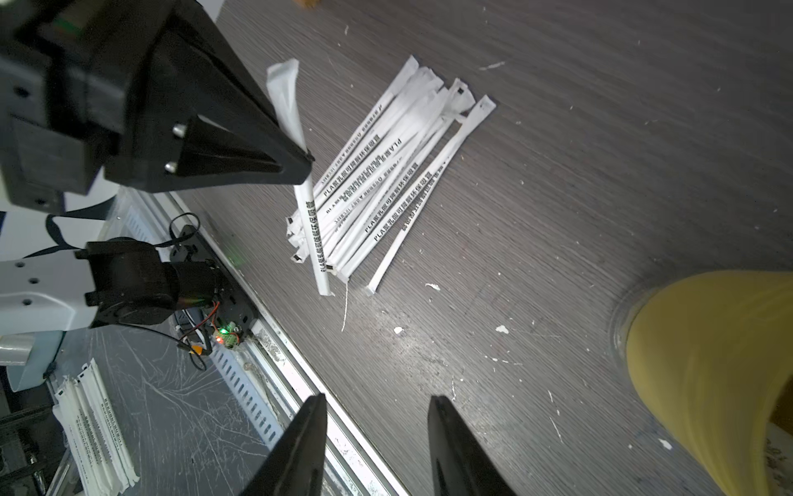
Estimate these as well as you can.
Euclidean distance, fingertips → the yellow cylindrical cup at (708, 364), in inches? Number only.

6.3

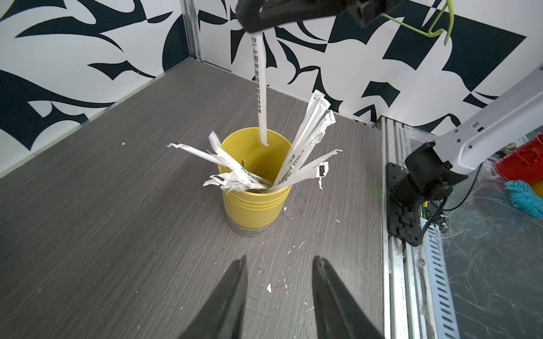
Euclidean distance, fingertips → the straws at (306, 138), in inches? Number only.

7.1

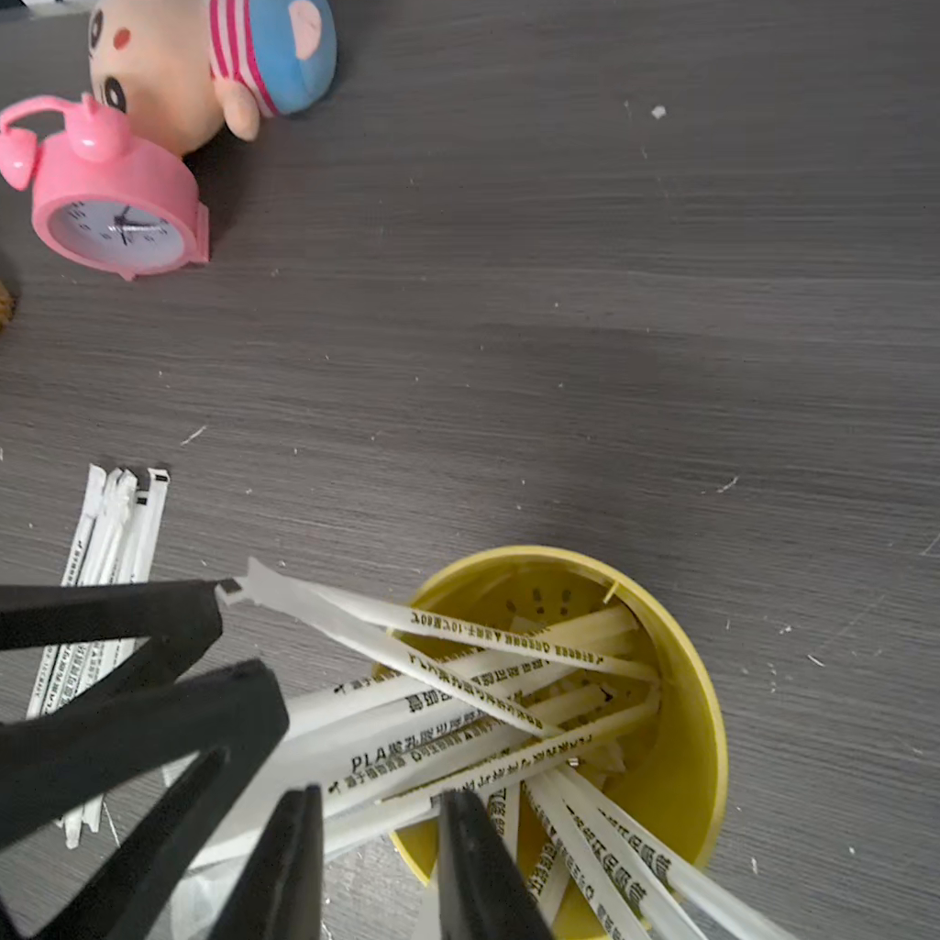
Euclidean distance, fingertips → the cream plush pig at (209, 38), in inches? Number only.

17.2

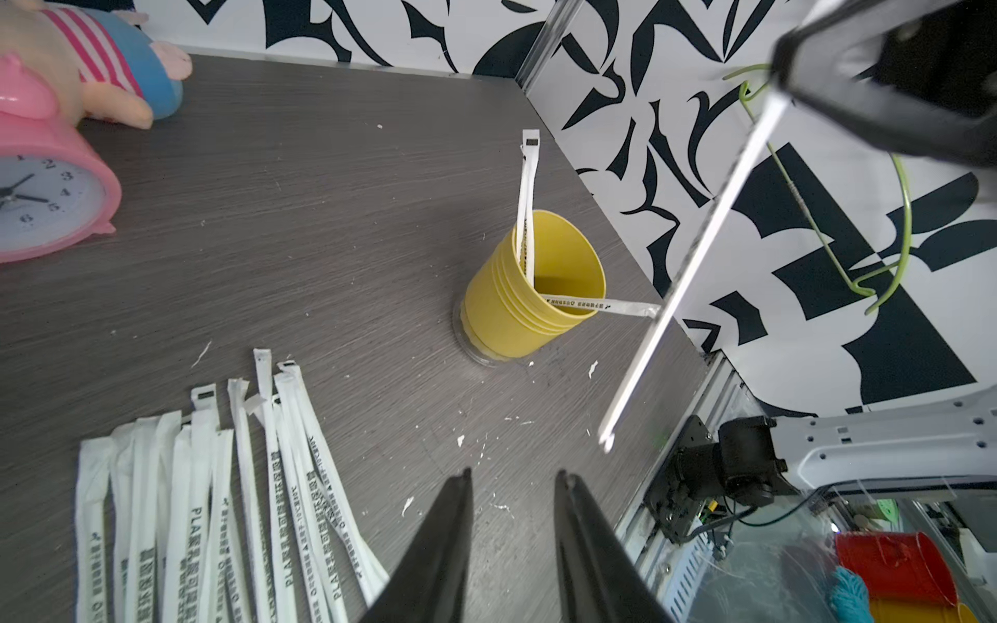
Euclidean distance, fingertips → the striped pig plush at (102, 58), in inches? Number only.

17.3

